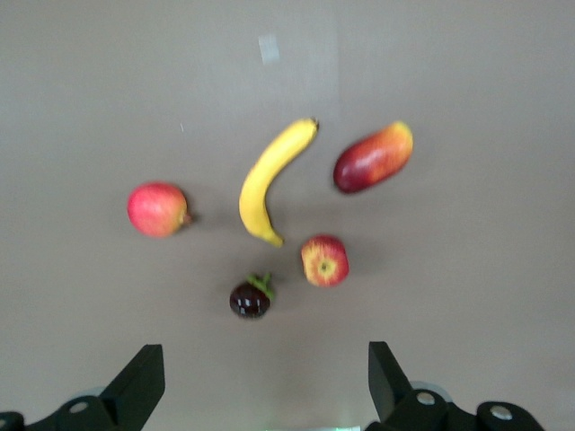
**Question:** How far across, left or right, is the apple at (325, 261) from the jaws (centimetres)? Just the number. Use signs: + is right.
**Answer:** 5.8

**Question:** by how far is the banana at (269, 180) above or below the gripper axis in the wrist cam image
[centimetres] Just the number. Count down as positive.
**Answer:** -8.8

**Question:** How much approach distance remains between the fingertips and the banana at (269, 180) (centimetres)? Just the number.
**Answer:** 32.6

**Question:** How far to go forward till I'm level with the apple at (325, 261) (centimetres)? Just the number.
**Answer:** 31.4

